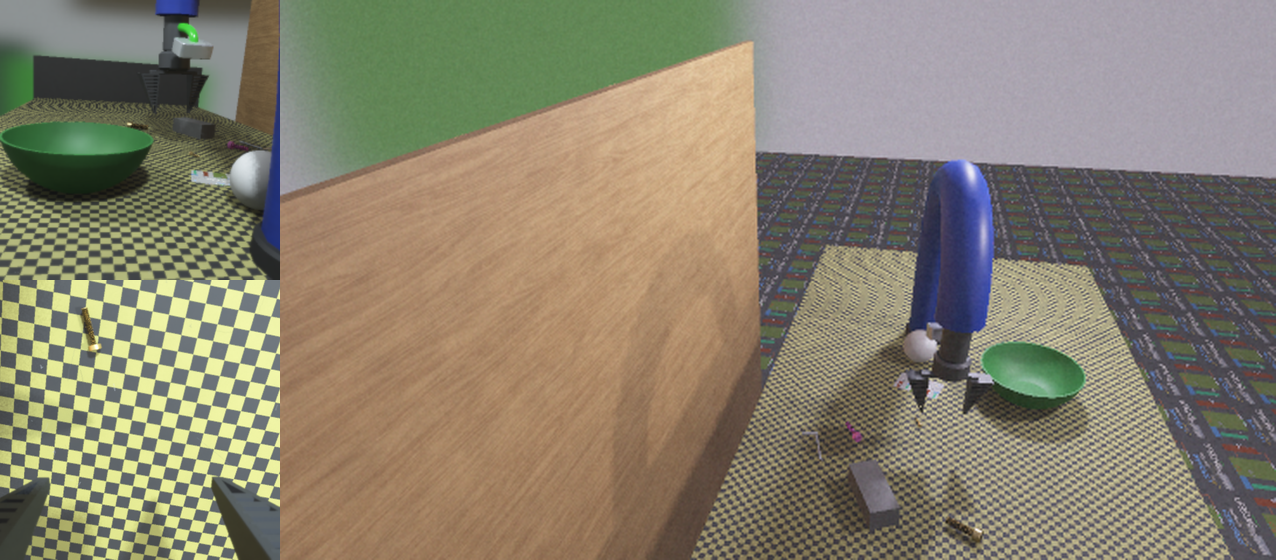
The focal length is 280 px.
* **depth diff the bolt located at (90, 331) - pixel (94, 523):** -4.7 cm
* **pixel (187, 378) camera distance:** 17.2 cm
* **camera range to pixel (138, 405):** 17.7 cm
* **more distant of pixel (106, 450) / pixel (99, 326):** pixel (106, 450)
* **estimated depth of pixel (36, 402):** 17.7 cm
